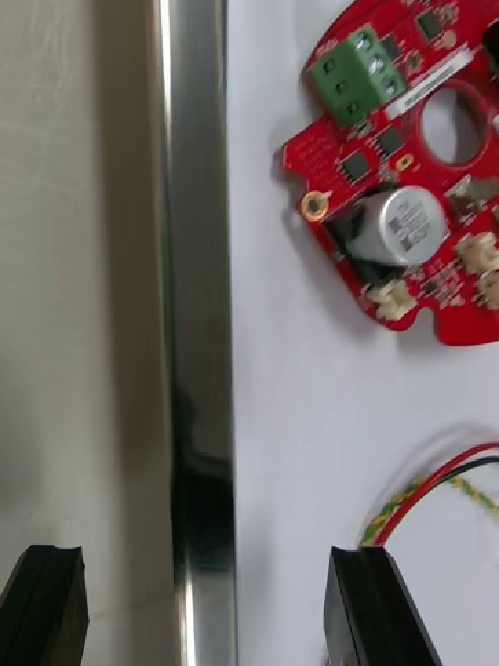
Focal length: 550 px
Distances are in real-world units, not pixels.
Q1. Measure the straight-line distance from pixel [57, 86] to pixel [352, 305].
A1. 3 inches

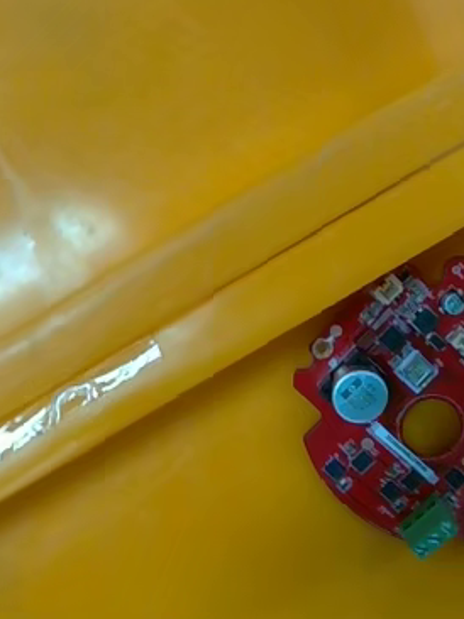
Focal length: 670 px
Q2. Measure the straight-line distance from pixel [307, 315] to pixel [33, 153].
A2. 4 inches

